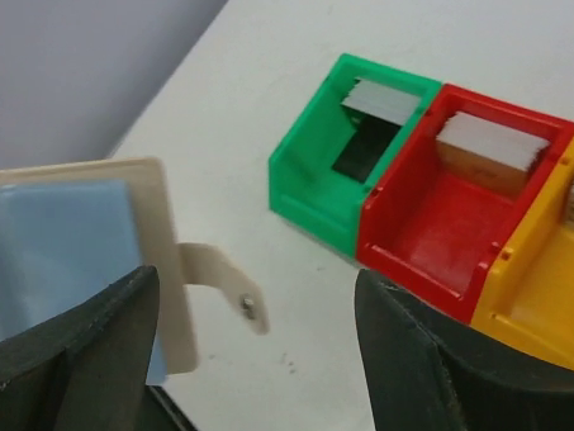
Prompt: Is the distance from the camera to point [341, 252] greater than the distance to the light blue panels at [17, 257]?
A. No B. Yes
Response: B

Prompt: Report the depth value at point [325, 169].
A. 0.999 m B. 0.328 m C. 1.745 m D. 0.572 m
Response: D

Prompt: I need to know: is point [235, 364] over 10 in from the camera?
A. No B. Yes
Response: B

